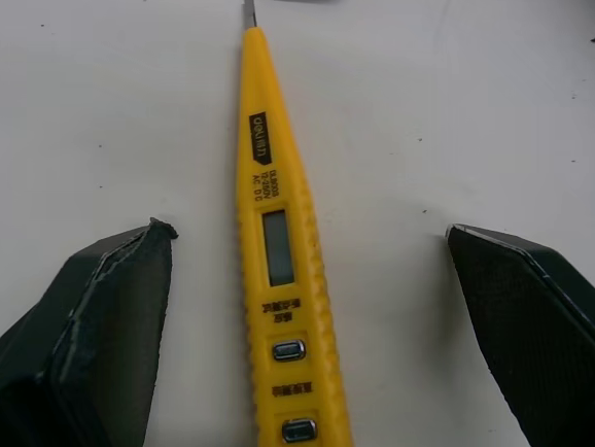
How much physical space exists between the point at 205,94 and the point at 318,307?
6.7 cm

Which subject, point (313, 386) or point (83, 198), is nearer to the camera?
point (313, 386)

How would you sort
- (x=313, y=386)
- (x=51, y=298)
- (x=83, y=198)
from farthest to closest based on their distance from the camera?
(x=83, y=198), (x=313, y=386), (x=51, y=298)

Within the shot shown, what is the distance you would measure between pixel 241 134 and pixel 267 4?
50 millimetres

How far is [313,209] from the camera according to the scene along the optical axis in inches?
3.88

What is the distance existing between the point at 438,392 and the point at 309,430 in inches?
1.26

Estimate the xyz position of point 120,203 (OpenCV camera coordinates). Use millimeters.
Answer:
(-46, -5, 103)

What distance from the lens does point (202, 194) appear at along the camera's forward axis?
4.07 inches

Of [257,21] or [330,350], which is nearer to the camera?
[330,350]

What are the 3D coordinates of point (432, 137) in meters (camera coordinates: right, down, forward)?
(0.038, -0.025, 0.115)

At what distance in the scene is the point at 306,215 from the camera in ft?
0.31

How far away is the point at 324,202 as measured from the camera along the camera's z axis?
105mm

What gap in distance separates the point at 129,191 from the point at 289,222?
0.04 m

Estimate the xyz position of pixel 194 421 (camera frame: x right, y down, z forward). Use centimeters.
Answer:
(-2.2, 4.3, 8.6)

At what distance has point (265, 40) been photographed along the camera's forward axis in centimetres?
11.7

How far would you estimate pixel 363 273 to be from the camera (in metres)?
0.10

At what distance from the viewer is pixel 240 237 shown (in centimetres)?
9.7

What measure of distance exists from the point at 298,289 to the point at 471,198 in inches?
2.21

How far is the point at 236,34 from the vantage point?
0.12 metres

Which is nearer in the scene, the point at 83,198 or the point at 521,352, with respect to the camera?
the point at 521,352

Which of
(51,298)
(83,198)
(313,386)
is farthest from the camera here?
(83,198)

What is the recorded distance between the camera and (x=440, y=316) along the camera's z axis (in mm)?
99
